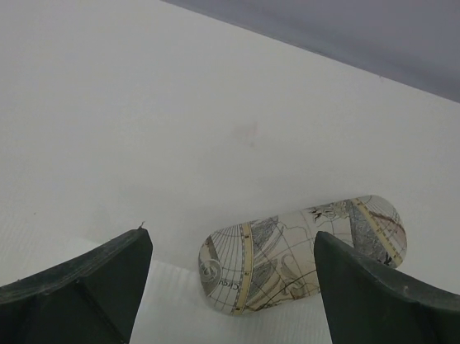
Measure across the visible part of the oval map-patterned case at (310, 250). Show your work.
Physical size: about 15.4 cm
Edge pixels: (200, 280), (402, 226)
Apparent size = sqrt((402 - 200)^2 + (280 - 226)^2) = 209 px
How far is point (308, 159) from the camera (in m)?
0.284
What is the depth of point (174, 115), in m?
0.278
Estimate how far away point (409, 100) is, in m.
0.324
